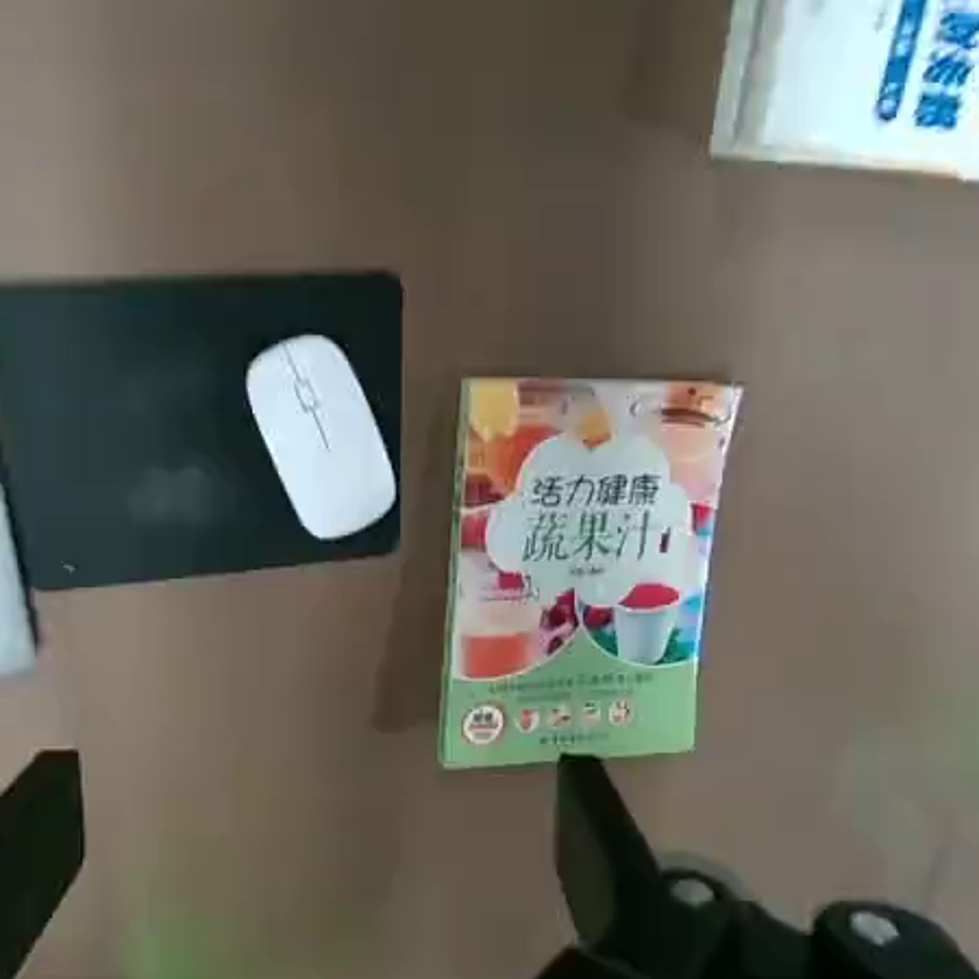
**Question:** Is the white rounded mouse at (314, 418) under 100 mm across? Reply YES or NO.
**Answer:** YES

**Question:** If the white rounded mouse at (314, 418) were picked up and set down at the book at (586, 494), which way would it have moved across the image: left or right?
**Answer:** right

